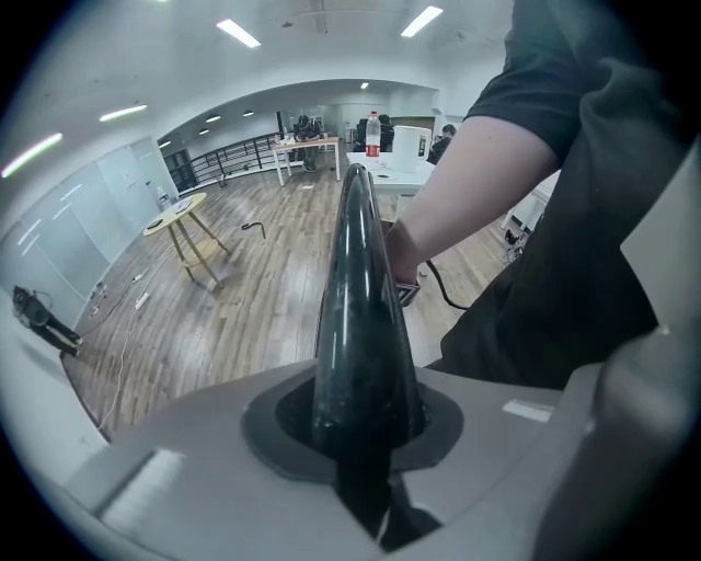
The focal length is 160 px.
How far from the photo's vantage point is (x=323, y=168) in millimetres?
3547

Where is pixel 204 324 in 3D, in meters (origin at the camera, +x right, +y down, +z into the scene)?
(-1.131, 0.376, 1.023)

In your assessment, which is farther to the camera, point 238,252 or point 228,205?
point 228,205

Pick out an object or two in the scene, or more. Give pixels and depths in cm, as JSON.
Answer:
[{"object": "black railing", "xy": [223, 159], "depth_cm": 330.2}]

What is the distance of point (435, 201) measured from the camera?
17.3 cm

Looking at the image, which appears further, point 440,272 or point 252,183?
point 252,183

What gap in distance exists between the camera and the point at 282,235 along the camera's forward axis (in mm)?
1730

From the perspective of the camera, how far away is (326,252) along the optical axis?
59.58 inches

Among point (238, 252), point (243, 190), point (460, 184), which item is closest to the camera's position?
point (460, 184)

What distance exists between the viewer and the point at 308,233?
1729 mm

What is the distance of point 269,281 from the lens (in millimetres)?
1305

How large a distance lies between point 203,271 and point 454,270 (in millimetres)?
2443

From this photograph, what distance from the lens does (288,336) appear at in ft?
3.276

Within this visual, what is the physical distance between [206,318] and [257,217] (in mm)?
1521

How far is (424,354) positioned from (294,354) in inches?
30.95

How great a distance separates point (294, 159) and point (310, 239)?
3.634 m

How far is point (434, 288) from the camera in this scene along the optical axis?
3.910 feet

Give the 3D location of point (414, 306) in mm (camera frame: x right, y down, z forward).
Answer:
(457, 207, 1105)
